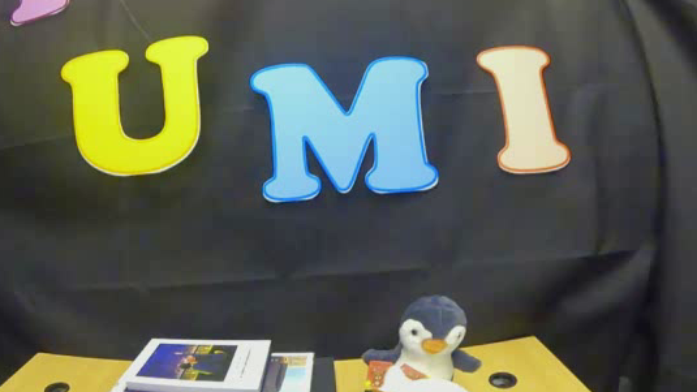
How far is the surface at column 179, row 322 from me, looking through this camera?
Answer: Approximately 85.4cm
distance from camera to the surface at column 77, row 223?
Answer: Approximately 81.5cm
Please tell me the depth of the surface at column 145, row 1 as seen from the camera.
Answer: Approximately 79.2cm
How far does the small penguin plush @ column 429, row 339 lie from the point of view of this shot?
Answer: Approximately 58.5cm
What's the as-the-crow-flies distance from the surface at column 179, row 322 to the small penguin plush @ column 429, row 339?
Answer: Approximately 56.9cm
Estimate the distance between the camera and the surface at column 4, row 362.
Answer: Approximately 82.0cm
Camera distance of the surface at column 460, row 112?
Answer: Approximately 85.6cm
Is the surface at column 545, row 38 in excess of 40cm from the lens?
Answer: Yes
